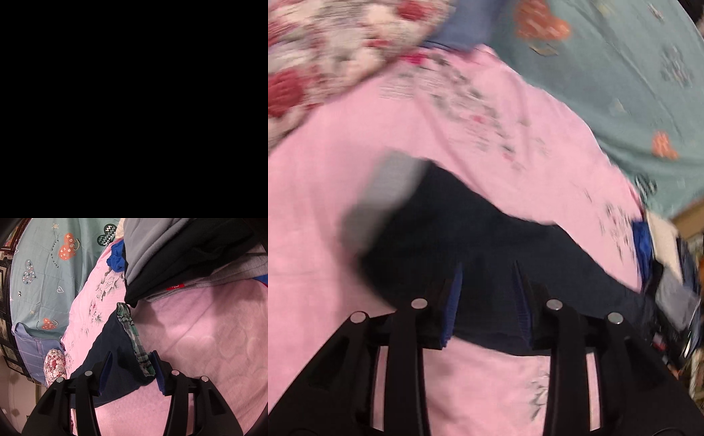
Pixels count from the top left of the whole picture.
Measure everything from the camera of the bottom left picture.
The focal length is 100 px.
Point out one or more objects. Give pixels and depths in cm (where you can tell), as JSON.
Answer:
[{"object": "pants", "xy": [114, 338]}, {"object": "blue garment", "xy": [117, 260], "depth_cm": 27.5}]

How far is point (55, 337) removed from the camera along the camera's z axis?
28.71 inches

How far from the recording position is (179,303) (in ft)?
0.393

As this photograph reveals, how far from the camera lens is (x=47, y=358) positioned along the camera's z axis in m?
0.662

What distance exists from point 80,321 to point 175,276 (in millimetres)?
507

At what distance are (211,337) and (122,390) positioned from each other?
0.141m

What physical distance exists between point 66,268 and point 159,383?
631 mm

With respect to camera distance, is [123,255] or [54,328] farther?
[54,328]

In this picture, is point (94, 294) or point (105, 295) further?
point (94, 294)

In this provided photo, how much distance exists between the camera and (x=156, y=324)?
0.140 meters

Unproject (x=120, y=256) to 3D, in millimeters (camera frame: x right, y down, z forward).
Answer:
(-40, -229, 274)

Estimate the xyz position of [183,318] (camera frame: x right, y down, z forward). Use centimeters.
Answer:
(5.9, -1.0, 11.2)

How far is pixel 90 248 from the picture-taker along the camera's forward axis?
0.394m

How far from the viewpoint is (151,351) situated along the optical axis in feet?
0.436

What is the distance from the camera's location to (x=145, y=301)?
6.77 inches

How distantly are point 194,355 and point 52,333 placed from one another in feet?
3.314

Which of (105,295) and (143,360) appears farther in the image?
(105,295)

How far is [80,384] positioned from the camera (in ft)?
0.199
